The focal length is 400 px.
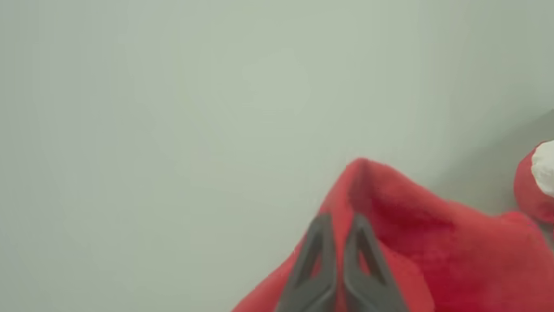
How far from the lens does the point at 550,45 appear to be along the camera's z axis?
1053 mm

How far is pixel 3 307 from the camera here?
49.4 cm

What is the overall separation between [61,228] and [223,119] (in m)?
0.24

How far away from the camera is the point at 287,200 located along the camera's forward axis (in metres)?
0.69

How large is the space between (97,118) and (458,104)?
76.1 cm

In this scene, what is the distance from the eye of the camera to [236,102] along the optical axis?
1.995 feet

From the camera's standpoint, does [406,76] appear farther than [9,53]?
Yes

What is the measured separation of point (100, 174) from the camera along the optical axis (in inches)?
20.78

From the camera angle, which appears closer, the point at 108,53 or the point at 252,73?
the point at 108,53

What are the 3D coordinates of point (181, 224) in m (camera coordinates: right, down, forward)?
(-0.134, 0.098, 0.593)

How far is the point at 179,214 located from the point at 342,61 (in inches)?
14.53

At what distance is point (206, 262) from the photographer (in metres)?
0.62

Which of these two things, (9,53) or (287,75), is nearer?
(9,53)

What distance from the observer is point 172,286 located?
60.1cm

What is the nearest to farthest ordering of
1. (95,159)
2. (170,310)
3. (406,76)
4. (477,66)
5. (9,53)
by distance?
(9,53) → (95,159) → (170,310) → (406,76) → (477,66)

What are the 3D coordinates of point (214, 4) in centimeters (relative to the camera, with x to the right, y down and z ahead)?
(-8.2, -20.5, 56.4)

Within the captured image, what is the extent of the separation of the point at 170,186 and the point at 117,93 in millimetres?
138

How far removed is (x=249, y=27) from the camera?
0.60 meters

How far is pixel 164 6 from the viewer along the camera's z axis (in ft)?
1.75

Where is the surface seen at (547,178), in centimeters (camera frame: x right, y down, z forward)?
(31.9, 2.6, 42.5)

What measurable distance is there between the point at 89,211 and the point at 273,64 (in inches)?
12.72

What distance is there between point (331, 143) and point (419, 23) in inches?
12.39

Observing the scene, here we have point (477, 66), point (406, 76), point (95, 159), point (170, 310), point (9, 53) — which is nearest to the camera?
point (9, 53)
